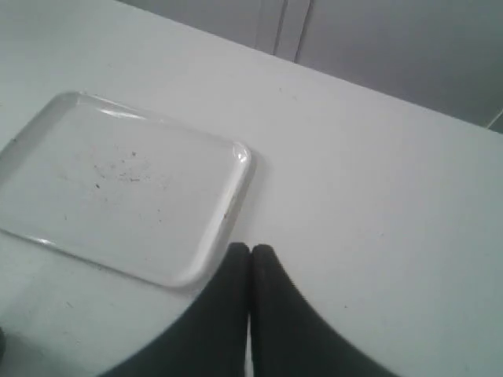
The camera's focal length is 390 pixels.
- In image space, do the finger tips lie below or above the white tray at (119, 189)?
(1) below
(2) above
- (1)
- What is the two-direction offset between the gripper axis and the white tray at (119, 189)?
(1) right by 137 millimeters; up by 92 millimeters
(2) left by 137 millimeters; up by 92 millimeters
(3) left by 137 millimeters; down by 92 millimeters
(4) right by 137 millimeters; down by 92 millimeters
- (3)
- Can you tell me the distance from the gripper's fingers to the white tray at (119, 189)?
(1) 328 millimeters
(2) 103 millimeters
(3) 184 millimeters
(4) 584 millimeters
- (1)
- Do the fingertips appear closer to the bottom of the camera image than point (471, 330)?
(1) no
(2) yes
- (1)
